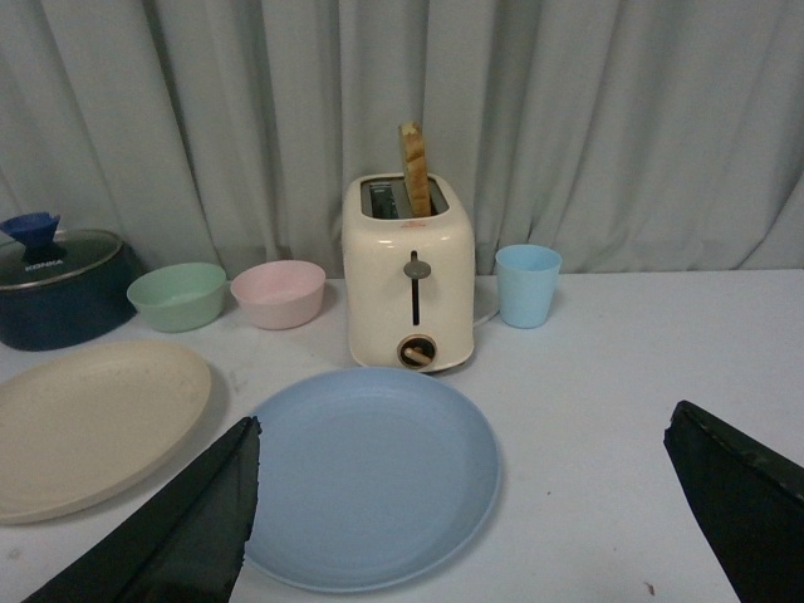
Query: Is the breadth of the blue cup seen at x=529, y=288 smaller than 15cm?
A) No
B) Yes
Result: B) Yes
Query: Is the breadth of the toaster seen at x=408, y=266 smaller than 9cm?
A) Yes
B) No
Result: B) No
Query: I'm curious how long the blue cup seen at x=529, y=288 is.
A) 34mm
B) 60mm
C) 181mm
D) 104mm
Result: D) 104mm
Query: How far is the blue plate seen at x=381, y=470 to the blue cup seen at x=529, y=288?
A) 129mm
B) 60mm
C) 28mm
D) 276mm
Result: D) 276mm
